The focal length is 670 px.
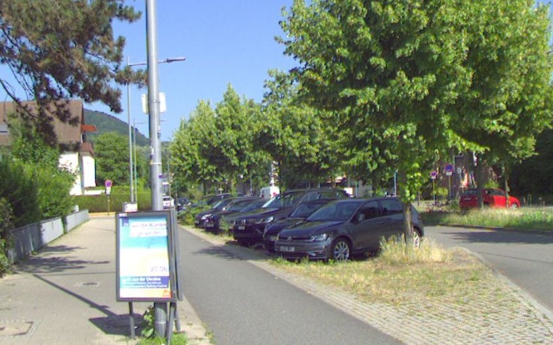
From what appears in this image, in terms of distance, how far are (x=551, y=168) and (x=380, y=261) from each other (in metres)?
38.3

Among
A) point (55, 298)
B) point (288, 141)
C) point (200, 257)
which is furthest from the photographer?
point (288, 141)

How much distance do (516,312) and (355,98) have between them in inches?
244

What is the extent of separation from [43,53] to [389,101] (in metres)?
6.58

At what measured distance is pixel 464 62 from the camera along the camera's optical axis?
42.8ft

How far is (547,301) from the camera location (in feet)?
31.9

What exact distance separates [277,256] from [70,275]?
5380 mm

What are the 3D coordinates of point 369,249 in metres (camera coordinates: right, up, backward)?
(2.12, -1.74, -15.99)

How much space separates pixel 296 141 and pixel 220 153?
11599 millimetres

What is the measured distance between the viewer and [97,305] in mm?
9003

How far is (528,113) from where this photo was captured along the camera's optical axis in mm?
25104

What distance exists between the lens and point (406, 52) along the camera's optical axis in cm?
1362

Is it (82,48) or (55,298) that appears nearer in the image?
(55,298)

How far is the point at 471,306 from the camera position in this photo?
910cm

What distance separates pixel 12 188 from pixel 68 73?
722 cm

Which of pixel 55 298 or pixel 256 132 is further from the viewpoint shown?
pixel 256 132

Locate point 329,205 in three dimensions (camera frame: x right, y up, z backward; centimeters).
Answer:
(130, -81, -1726)

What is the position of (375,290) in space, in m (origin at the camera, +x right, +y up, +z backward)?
(1.50, -1.76, -10.58)

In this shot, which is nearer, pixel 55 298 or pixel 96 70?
pixel 55 298

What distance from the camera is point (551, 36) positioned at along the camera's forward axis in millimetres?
26610

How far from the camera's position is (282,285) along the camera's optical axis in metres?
11.4

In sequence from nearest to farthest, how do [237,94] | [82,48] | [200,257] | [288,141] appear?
[82,48] → [200,257] → [288,141] → [237,94]

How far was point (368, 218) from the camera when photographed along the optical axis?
16.3 m
